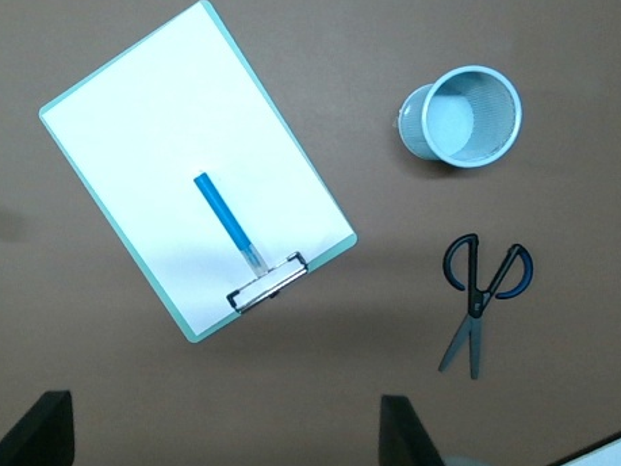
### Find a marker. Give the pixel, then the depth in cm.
(227, 216), 55cm

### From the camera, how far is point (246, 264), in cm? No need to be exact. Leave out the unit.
58

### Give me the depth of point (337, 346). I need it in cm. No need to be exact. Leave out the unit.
60

